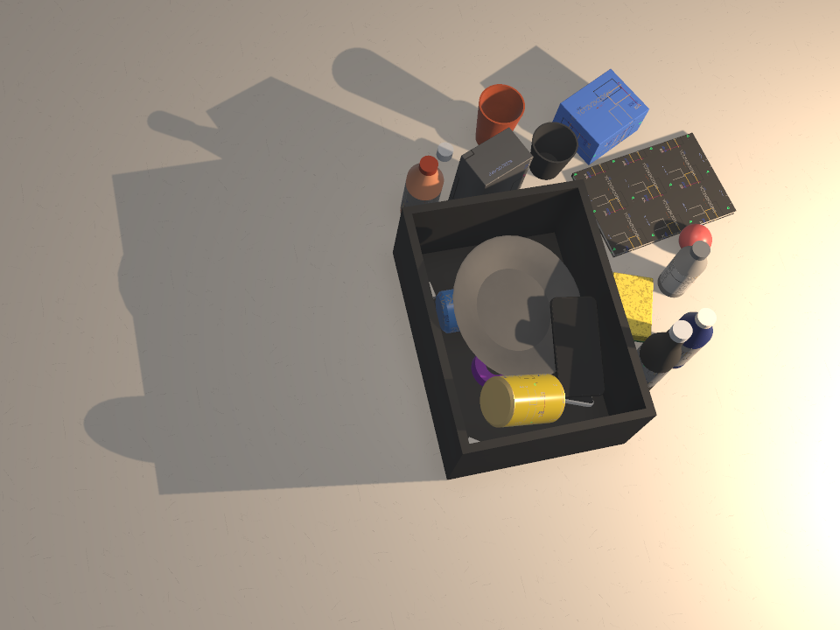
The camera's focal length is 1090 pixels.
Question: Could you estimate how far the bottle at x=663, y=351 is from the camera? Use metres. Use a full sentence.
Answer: Looking through the camera, the bottle at x=663, y=351 is about 1.65 metres away.

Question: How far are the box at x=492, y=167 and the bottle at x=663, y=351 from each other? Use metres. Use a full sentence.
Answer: The box at x=492, y=167 and the bottle at x=663, y=351 sit about 0.40 metres from each other.

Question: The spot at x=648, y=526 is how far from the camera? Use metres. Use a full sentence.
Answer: The z-distance from the camera to the spot at x=648, y=526 is 1.73 metres.

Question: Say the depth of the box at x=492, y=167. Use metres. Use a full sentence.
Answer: From the viewpoint of this photo, the box at x=492, y=167 is 1.74 metres away.

